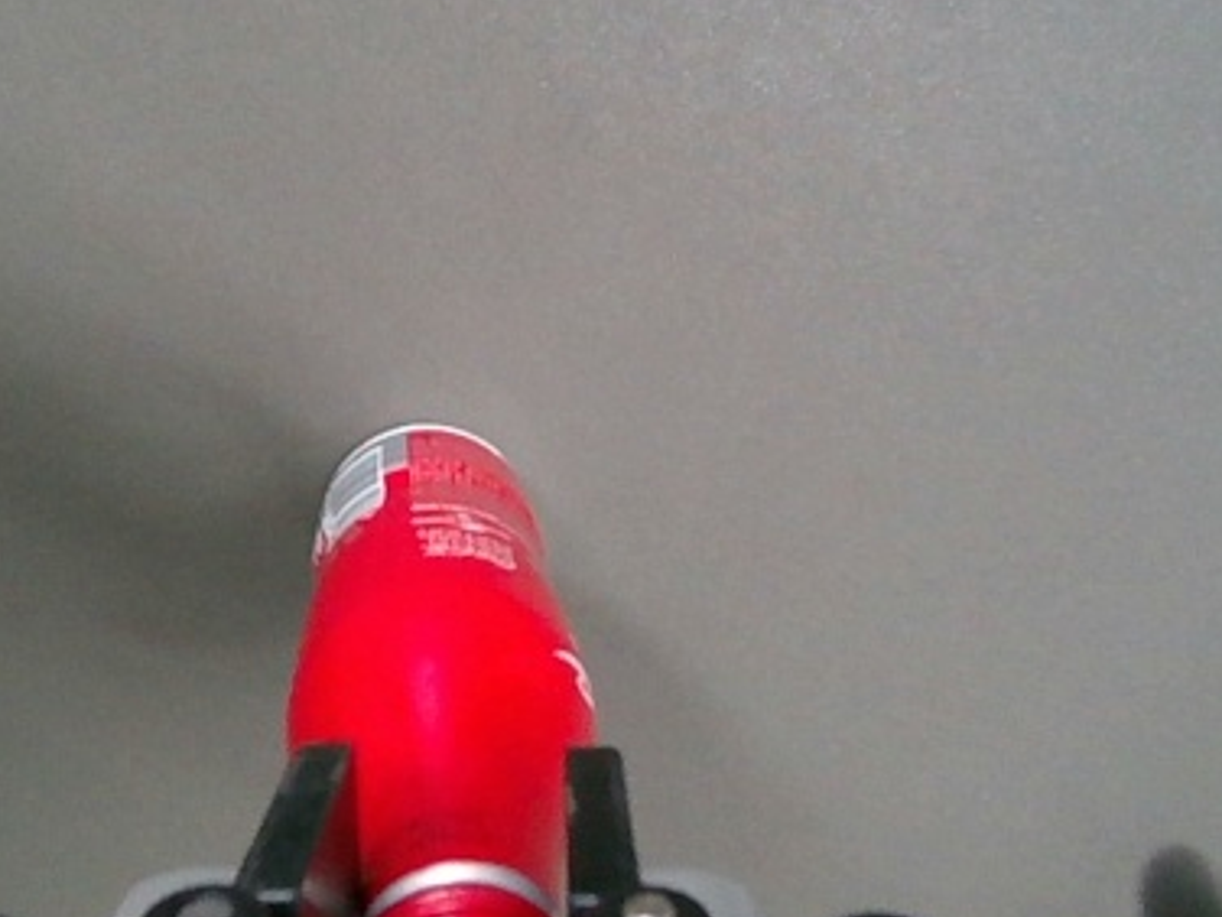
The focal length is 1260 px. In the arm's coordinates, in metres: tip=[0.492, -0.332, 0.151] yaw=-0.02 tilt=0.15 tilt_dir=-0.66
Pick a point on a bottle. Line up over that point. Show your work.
Bottle: pixel (427, 645)
Going straight down, the gripper lands at: (443, 815)
Error right in the image ~ 0.000 m
Error up in the image ~ 0.008 m
Image right, in the arm's axes = (cos(yaw), sin(yaw)) = (cos(-0.02), sin(-0.02)) = (1.000, -0.020)
Image up, in the arm's axes = (-sin(yaw), cos(yaw)) = (0.020, 1.000)
Move = error right * image right + error up * image up = 0.000 * (1.000, -0.020) + 0.008 * (0.020, 1.000) = (0.000, 0.008) m
Goal = tip + move = (0.492, -0.332) + (0.000, 0.008) = (0.492, -0.324) m
Length of the move = sqrt(0.000**2 + 0.008**2) = 0.008 m
Already lined up (within 0.02 m)? 0.008 < 0.02, so yes
